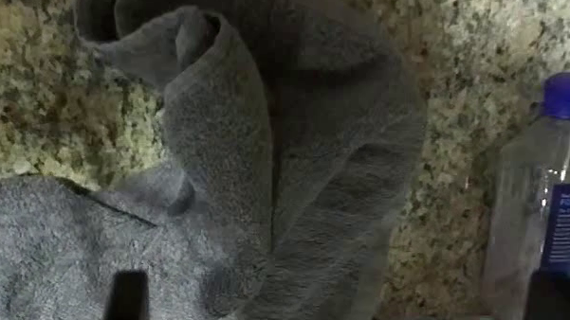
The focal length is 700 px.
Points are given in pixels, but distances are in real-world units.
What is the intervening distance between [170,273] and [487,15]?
0.260 m

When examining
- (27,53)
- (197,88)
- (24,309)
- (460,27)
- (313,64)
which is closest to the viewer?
(197,88)

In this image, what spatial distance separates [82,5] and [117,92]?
0.054m

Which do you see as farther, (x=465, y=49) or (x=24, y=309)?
(x=465, y=49)

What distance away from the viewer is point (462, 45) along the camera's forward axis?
0.467 meters

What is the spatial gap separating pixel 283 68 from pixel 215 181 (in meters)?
0.106

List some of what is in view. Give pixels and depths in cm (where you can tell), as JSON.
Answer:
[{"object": "water bottle", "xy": [558, 201]}, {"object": "grey towel", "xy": [331, 144], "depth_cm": 39.7}]

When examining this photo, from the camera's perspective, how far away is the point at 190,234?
0.372 meters

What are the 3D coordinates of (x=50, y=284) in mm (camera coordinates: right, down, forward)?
(-124, 66, 355)

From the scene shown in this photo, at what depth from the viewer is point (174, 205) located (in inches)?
15.21

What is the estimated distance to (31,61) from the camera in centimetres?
37.6

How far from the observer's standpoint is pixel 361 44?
0.402 m

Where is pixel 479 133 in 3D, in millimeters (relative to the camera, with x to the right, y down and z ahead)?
(132, -17, 499)

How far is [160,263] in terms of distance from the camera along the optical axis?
367mm

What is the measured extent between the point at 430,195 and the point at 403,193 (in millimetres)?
40

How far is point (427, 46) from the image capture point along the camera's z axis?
459mm

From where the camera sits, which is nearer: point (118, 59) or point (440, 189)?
point (118, 59)

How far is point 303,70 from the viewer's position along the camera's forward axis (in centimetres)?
40.9
